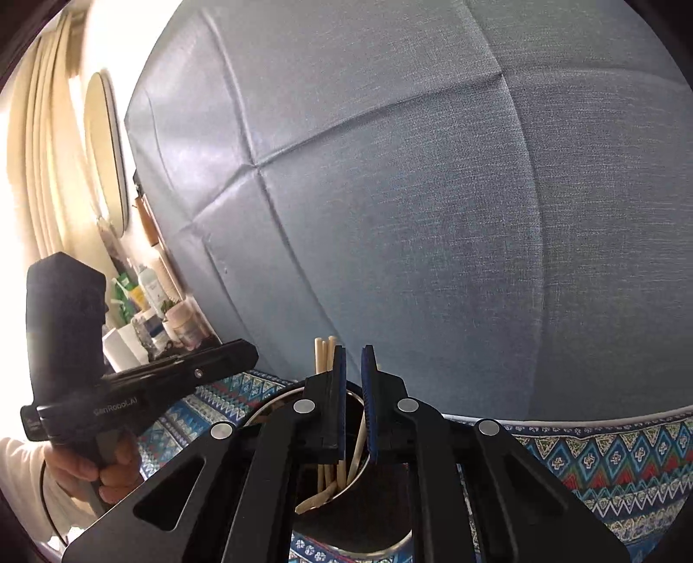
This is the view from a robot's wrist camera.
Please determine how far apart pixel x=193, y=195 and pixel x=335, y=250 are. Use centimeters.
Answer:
23.3 cm
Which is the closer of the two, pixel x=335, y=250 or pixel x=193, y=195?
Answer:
pixel x=335, y=250
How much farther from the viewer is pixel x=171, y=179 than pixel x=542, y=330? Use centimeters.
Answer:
16.2 cm
